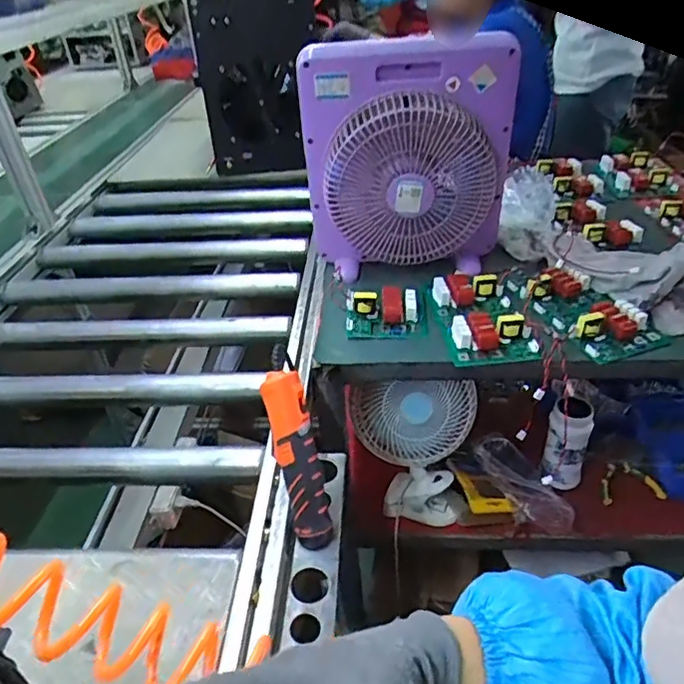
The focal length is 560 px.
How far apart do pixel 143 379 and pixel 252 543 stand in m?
0.350

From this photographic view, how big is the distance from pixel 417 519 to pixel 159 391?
1.708ft

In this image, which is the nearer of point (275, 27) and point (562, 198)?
point (562, 198)

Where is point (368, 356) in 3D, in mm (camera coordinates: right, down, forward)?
(36, 20, 772)

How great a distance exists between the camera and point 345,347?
0.785 m

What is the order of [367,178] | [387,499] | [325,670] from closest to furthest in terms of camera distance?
1. [325,670]
2. [367,178]
3. [387,499]

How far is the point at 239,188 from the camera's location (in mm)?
1393

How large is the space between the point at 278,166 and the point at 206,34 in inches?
12.33

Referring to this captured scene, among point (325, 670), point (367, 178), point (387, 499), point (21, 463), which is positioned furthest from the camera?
point (387, 499)

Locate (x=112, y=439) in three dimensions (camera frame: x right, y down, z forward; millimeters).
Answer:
(-670, 283, 1636)

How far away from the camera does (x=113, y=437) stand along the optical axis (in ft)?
5.347

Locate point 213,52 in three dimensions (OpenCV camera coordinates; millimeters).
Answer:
(-283, -641, 1241)

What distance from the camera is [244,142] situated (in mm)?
1337

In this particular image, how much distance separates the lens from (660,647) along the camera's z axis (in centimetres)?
31.1

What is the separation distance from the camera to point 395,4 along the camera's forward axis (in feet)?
6.985

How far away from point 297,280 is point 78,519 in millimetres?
680

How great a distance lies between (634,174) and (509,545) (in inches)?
31.52

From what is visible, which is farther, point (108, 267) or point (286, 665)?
point (108, 267)

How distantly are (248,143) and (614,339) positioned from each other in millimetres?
948

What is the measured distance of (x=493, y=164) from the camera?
78.9 centimetres

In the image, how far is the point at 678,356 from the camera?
0.743 m

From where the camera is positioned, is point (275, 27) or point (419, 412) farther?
point (275, 27)

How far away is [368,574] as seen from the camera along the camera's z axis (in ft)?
3.781
